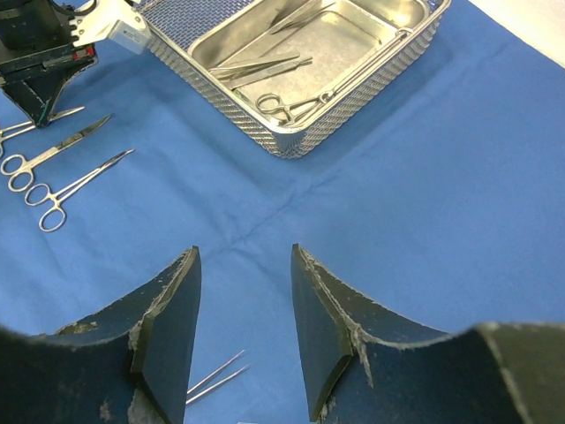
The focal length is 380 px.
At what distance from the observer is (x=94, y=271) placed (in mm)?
345

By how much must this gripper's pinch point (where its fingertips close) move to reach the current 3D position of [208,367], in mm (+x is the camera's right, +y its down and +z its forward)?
(-47, 112, 163)

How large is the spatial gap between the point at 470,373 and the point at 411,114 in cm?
41.7

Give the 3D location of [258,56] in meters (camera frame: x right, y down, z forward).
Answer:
(-0.029, -0.183, 0.449)

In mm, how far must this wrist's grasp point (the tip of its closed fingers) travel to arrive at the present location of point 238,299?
197

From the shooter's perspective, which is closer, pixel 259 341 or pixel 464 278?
pixel 259 341

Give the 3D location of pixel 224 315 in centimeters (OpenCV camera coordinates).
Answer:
(-5.1, 9.0, 32.9)

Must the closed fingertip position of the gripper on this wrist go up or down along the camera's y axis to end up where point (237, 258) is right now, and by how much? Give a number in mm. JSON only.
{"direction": "down", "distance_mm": 26}

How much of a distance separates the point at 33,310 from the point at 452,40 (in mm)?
532

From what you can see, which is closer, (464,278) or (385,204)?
(464,278)

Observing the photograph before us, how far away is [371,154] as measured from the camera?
39.7 cm

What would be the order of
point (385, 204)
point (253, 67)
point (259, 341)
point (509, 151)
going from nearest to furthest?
point (259, 341), point (385, 204), point (509, 151), point (253, 67)

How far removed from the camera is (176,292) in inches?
3.71

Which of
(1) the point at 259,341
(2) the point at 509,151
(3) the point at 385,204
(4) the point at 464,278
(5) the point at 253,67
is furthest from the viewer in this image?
(5) the point at 253,67

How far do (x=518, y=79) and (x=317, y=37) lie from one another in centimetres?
22.6

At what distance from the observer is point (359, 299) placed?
0.307 feet

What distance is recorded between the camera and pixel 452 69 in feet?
1.454

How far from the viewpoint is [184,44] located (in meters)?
0.415

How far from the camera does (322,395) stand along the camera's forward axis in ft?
0.279

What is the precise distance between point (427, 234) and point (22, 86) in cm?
42.3

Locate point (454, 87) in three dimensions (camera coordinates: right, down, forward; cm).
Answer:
(18.6, -13.5, 43.2)

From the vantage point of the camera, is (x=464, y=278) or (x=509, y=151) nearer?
(x=464, y=278)

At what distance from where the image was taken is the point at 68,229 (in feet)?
1.195

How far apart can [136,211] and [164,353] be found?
0.317 m

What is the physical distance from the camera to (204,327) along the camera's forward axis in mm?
325

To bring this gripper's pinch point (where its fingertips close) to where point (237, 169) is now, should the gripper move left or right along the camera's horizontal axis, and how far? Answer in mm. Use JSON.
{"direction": "left", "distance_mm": 32}

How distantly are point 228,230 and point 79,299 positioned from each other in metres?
0.151
